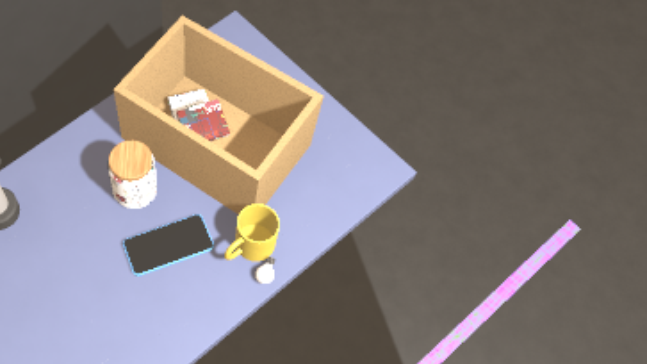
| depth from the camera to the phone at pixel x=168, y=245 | 4.3 ft |
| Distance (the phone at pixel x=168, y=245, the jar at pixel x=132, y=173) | 0.5 ft |
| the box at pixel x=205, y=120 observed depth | 4.5 ft |
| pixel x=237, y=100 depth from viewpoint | 4.8 ft |
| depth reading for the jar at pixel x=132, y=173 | 4.1 ft |
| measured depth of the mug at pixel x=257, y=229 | 4.5 ft |
